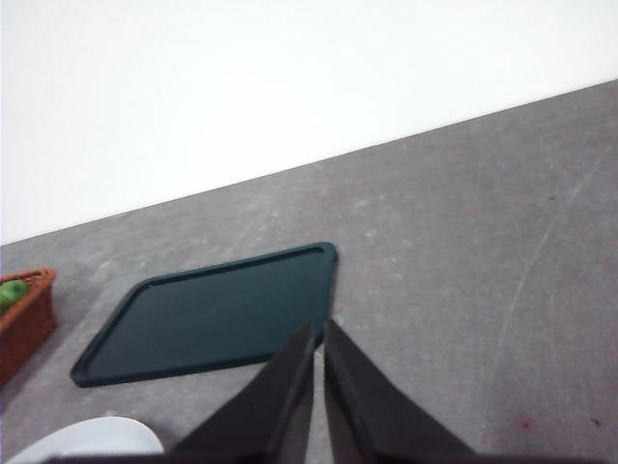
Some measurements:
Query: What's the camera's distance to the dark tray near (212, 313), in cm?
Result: 44.7
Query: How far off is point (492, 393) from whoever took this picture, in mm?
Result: 276
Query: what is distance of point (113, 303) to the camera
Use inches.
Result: 21.3
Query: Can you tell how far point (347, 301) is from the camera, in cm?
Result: 39.9
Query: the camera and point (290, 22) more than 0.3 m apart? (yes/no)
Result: Yes.
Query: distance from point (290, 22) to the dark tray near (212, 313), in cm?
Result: 43.6
